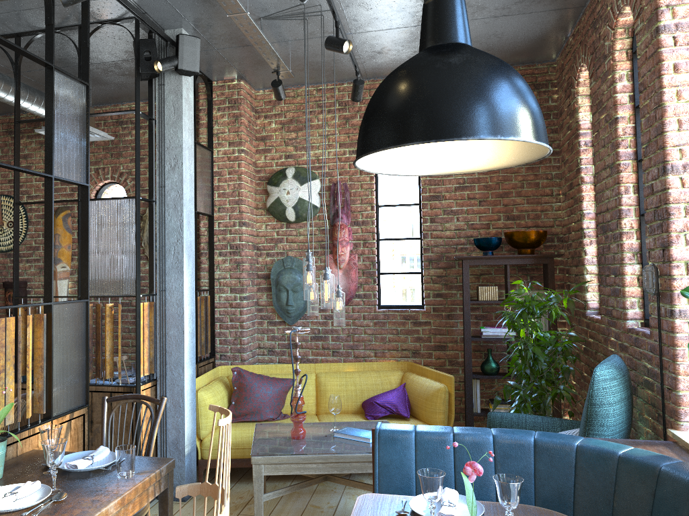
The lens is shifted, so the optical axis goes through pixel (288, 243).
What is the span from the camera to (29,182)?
6.25 m

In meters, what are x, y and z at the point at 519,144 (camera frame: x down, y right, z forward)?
(-0.29, 0.68, 1.74)

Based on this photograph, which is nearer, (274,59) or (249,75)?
(274,59)

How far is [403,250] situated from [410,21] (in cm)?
204

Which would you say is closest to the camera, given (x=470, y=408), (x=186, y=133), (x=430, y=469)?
(x=430, y=469)

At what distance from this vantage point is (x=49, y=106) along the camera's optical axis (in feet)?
10.3

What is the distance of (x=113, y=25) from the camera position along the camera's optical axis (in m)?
4.16

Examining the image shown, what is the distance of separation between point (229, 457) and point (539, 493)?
4.34 feet

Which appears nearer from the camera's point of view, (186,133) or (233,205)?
(186,133)

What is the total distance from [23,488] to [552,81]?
16.0ft

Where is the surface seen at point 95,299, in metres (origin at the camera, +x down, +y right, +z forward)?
(0.57, -1.94, 5.99)

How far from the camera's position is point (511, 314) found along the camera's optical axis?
3944 millimetres

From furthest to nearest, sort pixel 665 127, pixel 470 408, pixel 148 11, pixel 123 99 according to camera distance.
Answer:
1. pixel 123 99
2. pixel 470 408
3. pixel 148 11
4. pixel 665 127

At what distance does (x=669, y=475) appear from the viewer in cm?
215

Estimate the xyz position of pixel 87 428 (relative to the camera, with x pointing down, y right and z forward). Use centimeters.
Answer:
(105, -113, 335)

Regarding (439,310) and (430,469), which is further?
(439,310)

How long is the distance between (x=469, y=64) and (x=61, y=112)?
2446 millimetres

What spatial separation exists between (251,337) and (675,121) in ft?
12.1

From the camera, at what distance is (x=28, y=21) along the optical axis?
4086 mm

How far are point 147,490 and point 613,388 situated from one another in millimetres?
2159

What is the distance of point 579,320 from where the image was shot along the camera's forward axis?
4.44m

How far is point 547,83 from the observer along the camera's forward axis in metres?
5.04

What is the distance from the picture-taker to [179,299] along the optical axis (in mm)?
4143
